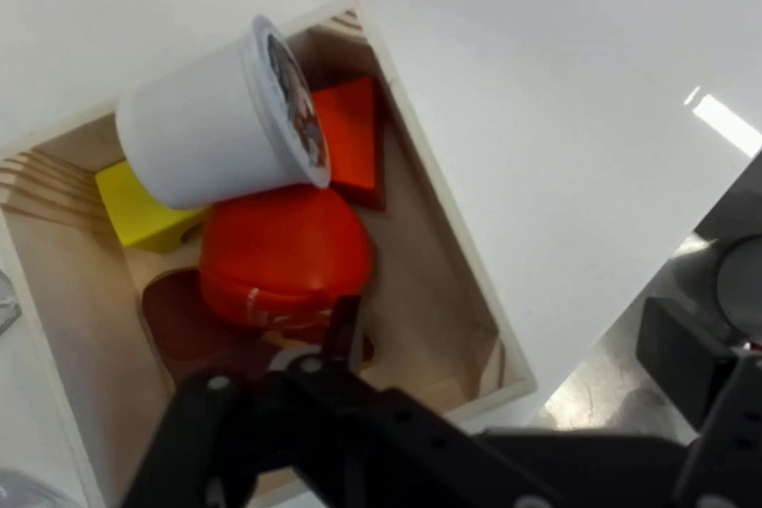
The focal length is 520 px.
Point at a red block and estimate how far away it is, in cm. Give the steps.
Position in the image: (352, 134)
Endpoints: (343, 82), (371, 209)
Apparent span = sqrt((371 - 343)^2 + (209 - 82)^2) = 130 px
True span: about 4.8 cm
Distance = focal length * true span / apparent span = 520 * 4.8 / 130 = 19.2 cm
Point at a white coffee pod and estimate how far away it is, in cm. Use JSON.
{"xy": [208, 128], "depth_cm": 13.6}
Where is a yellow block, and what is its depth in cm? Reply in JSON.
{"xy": [148, 215], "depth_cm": 18.4}
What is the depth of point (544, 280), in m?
0.212
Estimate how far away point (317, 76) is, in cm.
18.0
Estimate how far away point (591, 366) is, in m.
0.365
